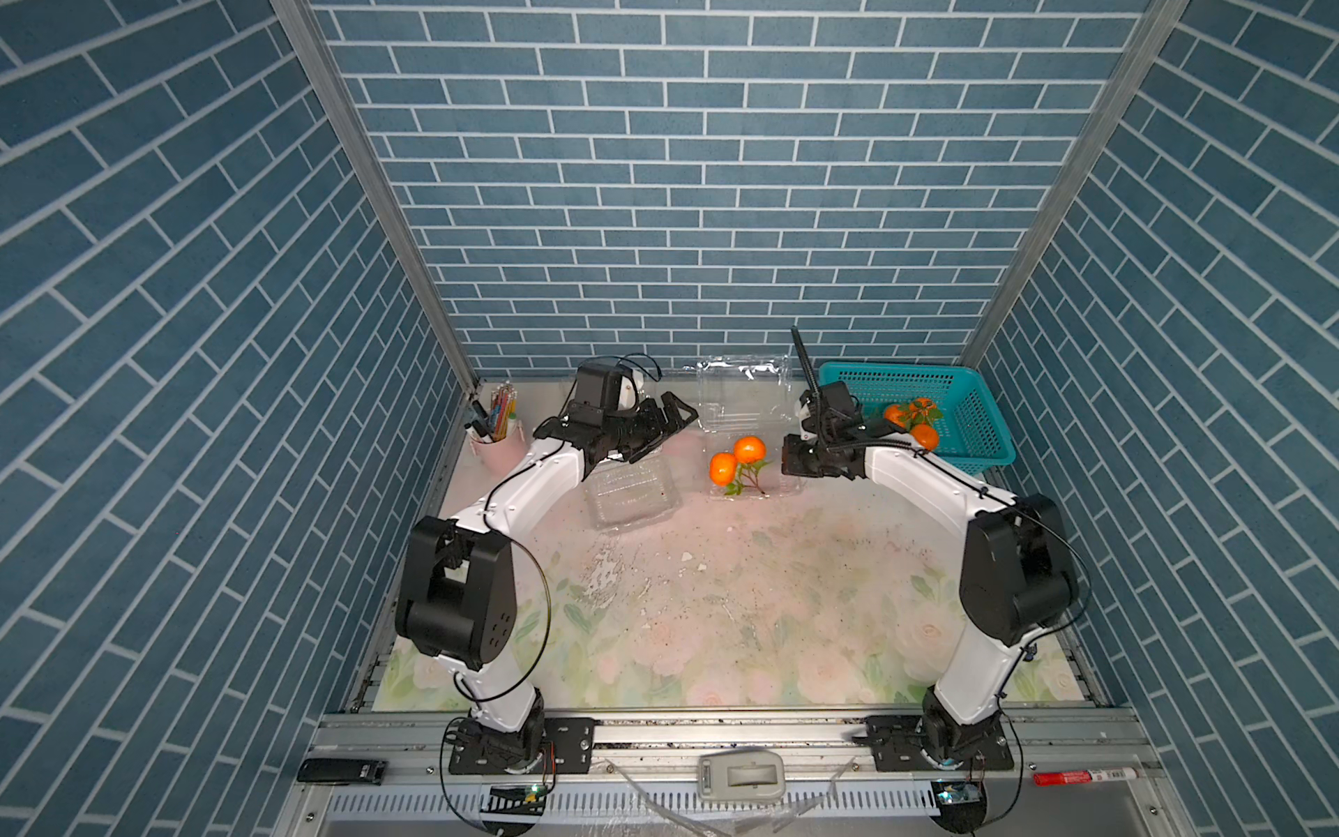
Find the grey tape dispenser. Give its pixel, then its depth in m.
(729, 775), 0.705 m
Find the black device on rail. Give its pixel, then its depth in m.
(367, 771), 0.704 m
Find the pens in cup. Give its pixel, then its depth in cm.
(490, 425), 100.1 cm
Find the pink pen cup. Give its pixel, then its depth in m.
(494, 455), 1.009 m
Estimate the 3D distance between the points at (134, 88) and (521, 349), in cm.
72.9
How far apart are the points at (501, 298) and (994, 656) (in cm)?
105.1
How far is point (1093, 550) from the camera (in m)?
0.86
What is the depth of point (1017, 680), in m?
0.81
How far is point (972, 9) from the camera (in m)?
0.72
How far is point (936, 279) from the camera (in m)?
1.06
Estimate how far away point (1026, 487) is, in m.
1.04
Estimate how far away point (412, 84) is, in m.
0.79
